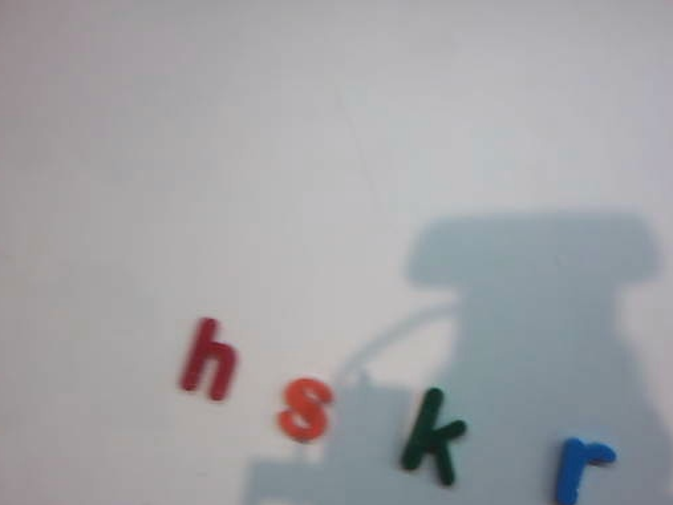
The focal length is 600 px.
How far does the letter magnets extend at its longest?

Around 2.6 cm

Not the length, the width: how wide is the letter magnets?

Around 1.7 cm

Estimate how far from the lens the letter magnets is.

Around 24.1 cm

